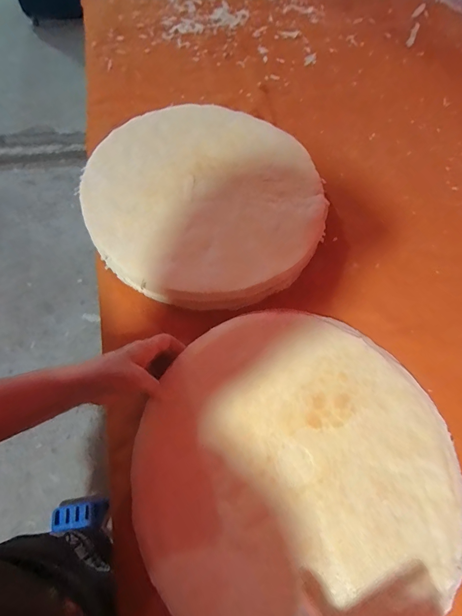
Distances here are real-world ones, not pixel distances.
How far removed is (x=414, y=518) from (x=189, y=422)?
0.927ft

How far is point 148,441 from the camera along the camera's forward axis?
38.2 centimetres

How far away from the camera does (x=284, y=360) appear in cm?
44.6

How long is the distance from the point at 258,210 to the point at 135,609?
0.524 meters

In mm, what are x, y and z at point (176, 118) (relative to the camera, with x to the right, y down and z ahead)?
(-99, -341, 597)

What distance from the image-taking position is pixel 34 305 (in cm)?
136.7

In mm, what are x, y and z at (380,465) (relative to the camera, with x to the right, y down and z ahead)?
(183, 193, 407)

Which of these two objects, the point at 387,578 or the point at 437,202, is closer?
the point at 387,578

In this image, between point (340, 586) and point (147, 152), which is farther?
point (147, 152)

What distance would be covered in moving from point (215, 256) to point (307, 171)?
230 mm

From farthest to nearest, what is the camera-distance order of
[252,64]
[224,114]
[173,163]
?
[252,64]
[224,114]
[173,163]

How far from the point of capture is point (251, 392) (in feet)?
1.399

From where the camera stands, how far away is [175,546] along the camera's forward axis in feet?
1.158

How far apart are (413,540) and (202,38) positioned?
3.280 ft

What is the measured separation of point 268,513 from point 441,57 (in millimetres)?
1021

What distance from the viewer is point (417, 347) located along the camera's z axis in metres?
0.505

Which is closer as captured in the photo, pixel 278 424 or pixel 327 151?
pixel 278 424

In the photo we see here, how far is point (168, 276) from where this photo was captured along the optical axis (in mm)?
457

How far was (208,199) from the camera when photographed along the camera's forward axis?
52.3 cm

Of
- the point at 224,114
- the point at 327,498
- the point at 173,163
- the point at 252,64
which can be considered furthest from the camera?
the point at 252,64

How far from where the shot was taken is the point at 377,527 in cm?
37.9

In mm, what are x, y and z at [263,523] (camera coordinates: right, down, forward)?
(37, 242, 374)

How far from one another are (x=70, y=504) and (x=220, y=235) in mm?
1056
